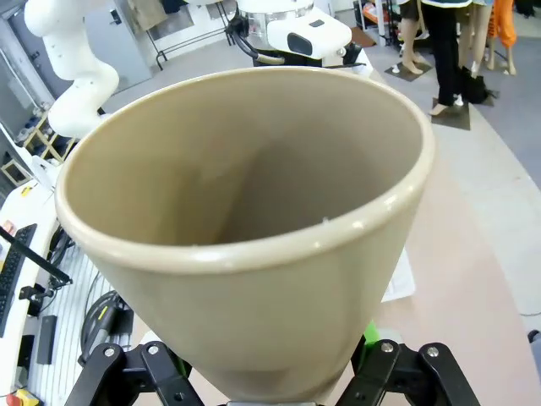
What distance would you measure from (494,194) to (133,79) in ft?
12.565

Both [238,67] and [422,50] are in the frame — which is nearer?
[422,50]

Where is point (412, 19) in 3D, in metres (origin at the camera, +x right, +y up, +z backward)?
(0.962, 1.345, -1.667)

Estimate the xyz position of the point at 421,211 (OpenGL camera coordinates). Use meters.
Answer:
(0.239, 0.004, -0.455)

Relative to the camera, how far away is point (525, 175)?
1327 mm

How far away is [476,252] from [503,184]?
1.364m

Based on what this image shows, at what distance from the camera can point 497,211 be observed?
1.266m

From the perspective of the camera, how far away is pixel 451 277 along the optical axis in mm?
380

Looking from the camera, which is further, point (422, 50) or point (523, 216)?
point (422, 50)

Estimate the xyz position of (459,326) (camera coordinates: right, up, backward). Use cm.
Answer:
(24.8, -14.9, -33.7)

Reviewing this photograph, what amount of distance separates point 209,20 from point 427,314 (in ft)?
12.921

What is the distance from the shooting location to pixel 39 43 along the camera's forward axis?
297.9cm

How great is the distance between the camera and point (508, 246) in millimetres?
1148

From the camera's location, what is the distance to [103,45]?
2844 mm

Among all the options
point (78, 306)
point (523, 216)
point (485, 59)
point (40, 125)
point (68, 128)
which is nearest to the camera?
point (68, 128)

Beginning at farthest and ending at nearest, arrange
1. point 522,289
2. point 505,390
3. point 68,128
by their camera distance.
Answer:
point 522,289, point 68,128, point 505,390

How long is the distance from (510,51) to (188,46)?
364.1cm

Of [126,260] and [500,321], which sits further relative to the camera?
[500,321]

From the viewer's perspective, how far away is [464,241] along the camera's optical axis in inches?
15.91

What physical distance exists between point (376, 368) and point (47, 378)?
2.947 feet

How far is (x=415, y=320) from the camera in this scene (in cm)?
36.2

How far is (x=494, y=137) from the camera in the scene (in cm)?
153.4

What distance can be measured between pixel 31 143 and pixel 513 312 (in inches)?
133.94
